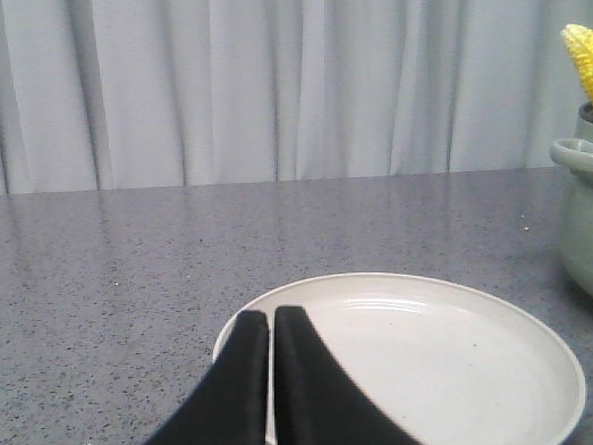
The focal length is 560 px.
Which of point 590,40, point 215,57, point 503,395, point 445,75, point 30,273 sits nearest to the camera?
point 503,395

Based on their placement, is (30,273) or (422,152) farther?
(422,152)

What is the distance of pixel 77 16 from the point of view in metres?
0.702

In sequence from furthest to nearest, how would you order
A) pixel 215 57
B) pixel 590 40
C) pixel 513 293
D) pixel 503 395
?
pixel 215 57 > pixel 513 293 > pixel 590 40 > pixel 503 395

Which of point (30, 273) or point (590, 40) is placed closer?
point (590, 40)

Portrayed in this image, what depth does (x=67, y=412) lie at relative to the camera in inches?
12.67

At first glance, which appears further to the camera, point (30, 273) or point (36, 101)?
point (36, 101)

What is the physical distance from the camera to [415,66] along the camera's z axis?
2.424 ft

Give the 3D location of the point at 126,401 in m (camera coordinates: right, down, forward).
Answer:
(-0.100, 0.105, 0.330)

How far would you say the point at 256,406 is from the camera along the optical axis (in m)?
0.080

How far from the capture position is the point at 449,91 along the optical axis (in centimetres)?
77.5

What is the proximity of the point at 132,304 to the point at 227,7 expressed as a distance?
420mm

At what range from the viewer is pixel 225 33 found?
2.314 feet

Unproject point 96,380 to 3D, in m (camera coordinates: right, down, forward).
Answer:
(-0.125, 0.099, 0.349)

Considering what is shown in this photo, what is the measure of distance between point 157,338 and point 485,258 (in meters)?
0.295

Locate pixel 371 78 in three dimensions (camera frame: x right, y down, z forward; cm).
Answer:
(10.0, -19.3, 75.9)

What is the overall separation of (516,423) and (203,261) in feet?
1.007

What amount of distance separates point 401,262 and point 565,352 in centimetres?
20.1

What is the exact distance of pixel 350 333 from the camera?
1.236 feet

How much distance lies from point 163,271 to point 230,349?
419 millimetres

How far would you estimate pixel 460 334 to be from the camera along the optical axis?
372 mm

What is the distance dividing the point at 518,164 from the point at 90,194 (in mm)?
597

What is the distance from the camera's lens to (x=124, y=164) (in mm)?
757
